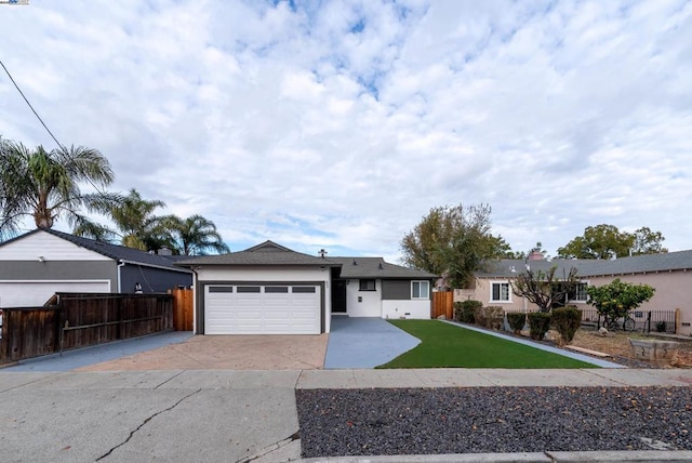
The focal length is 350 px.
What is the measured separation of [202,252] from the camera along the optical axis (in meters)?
31.7

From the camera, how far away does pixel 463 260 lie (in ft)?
80.3

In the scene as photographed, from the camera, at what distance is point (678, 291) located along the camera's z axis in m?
15.7

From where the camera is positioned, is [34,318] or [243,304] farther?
[243,304]

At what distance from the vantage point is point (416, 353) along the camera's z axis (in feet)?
31.8

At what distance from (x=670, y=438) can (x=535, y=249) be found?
91.2 feet

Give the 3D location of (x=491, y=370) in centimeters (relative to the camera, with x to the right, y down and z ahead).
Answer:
(322, 307, 771)

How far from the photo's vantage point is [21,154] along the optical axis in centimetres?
1565

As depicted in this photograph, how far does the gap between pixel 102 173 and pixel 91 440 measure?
1645 cm

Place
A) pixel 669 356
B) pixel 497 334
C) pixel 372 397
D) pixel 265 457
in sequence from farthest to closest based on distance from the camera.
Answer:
pixel 497 334 > pixel 669 356 > pixel 372 397 > pixel 265 457

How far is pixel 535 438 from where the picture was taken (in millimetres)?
4199

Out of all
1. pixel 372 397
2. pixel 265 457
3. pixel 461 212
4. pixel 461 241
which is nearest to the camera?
pixel 265 457

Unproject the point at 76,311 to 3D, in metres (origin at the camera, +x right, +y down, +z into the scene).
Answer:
(-7.82, 2.30, 10.10)

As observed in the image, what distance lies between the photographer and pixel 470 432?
4.41 meters

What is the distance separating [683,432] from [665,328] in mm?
15211

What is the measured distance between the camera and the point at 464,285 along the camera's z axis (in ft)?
80.1

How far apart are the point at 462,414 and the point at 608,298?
44.5 feet

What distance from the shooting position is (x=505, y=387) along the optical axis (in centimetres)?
637

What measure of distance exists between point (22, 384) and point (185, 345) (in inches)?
185

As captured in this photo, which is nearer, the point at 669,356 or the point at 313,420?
the point at 313,420

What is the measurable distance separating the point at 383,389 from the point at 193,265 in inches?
387

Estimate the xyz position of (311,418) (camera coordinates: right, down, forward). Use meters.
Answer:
(-0.48, 2.62, 4.89)
